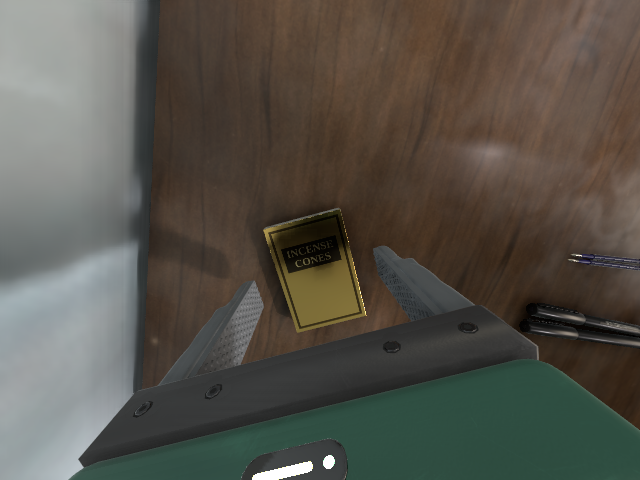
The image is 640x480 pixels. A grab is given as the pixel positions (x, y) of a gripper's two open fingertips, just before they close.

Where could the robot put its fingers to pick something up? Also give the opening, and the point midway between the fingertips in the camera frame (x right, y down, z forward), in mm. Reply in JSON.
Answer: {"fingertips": [[271, 280], [363, 256]], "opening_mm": 84, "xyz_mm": [-2, 25, 205]}

